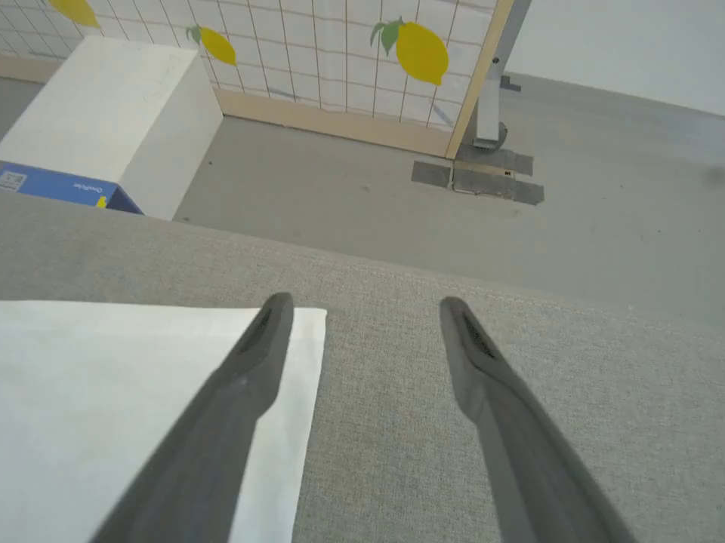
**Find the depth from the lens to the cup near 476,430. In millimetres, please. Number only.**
no cup in this image

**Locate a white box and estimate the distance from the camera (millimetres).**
112,114, 561 mm

